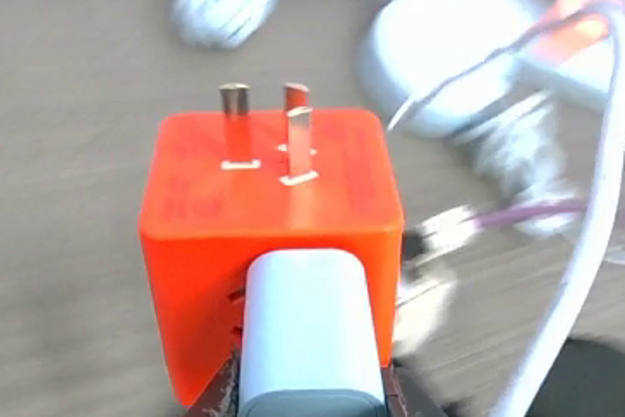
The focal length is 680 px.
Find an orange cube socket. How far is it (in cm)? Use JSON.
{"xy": [248, 184], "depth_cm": 16.0}
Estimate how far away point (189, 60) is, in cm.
41.4
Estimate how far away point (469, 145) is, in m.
0.486
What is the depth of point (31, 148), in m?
0.349
